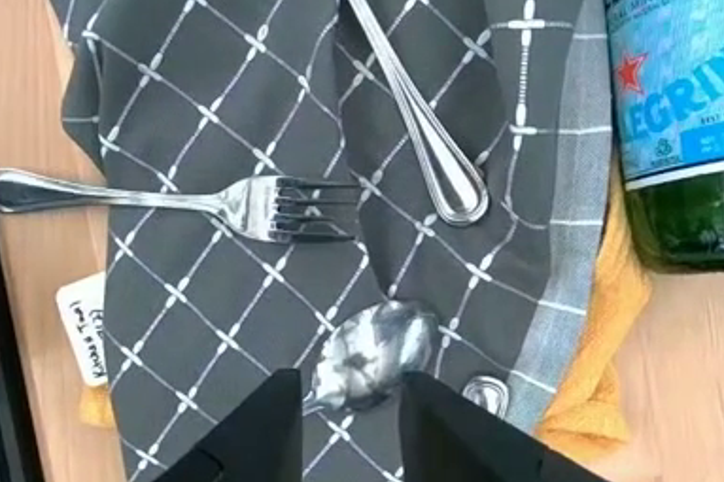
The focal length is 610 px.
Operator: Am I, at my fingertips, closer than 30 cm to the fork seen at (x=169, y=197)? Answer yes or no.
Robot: Yes.
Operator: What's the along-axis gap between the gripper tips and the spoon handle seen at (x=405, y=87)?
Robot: 159 mm in the pointing direction.
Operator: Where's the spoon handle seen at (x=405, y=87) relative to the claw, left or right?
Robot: For the spoon handle seen at (x=405, y=87), it's right.
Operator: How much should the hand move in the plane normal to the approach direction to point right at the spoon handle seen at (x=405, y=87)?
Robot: It's 32 mm to the right and 47 mm up.
